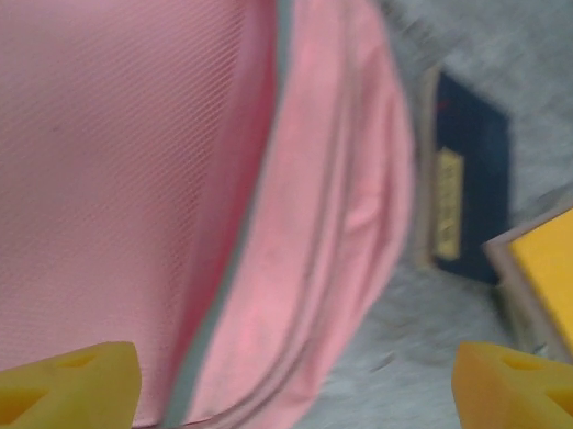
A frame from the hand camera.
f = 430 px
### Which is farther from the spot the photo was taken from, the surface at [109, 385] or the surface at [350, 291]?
the surface at [350, 291]

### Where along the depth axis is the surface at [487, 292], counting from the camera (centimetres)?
40 cm

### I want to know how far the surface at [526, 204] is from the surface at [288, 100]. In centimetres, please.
38 cm

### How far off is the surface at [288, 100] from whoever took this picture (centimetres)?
18 cm

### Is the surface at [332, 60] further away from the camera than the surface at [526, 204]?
no

